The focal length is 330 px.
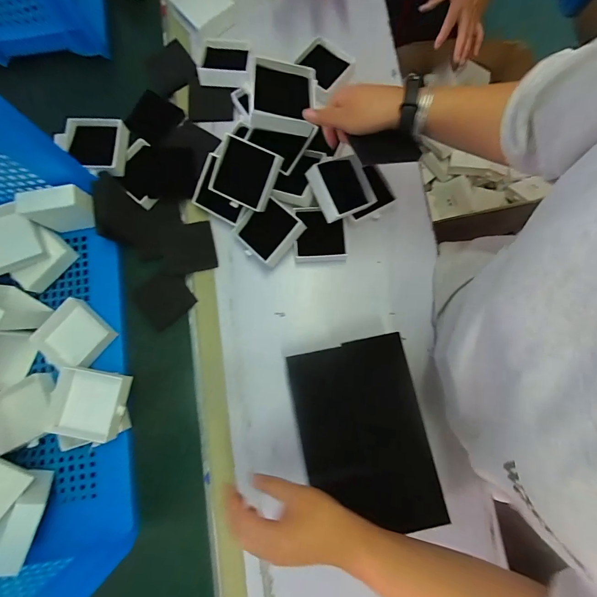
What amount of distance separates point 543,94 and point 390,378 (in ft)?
1.143

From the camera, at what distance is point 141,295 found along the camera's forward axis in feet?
1.797

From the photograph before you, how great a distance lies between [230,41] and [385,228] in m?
0.460

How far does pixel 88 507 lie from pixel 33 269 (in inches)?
14.77

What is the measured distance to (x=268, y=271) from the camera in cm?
56.8

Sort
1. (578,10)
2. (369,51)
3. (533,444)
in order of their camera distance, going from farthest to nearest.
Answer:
(578,10), (369,51), (533,444)

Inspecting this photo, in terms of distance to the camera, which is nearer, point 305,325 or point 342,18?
point 305,325

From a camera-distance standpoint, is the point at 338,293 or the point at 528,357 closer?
the point at 528,357

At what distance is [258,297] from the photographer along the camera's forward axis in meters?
0.568

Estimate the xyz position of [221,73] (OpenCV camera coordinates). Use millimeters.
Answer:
(-136, -396, 581)

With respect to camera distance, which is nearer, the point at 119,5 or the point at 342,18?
the point at 119,5

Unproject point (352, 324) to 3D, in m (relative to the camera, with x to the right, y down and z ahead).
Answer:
(0.094, 0.046, 0.572)

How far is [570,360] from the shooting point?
21.3 cm

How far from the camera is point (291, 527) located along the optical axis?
31.4 centimetres

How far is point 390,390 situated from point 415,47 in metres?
0.985

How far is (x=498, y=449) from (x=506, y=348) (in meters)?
0.080

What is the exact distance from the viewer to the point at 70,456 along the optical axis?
1.667ft

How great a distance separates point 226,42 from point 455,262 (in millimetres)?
583

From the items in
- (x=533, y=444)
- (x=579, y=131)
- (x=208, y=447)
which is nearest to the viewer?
(x=533, y=444)

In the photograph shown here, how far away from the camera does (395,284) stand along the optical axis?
1.900 ft

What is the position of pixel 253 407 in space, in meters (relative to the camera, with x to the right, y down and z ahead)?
(-0.073, 0.178, 0.539)

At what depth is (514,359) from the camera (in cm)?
24.7

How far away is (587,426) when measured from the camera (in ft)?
0.653
